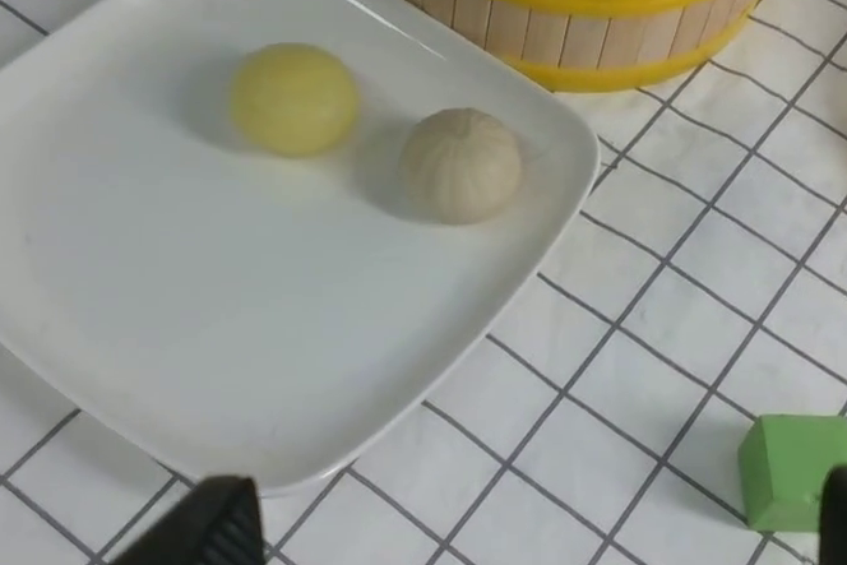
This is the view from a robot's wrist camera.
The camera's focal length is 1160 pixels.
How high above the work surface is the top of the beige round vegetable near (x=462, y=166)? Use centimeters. 4.4
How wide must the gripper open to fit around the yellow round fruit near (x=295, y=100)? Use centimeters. 5.5
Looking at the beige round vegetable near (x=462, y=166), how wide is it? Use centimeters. 5.0
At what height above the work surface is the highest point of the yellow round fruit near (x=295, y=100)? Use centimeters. 4.5
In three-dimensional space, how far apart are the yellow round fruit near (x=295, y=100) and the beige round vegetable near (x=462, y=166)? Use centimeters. 7.6
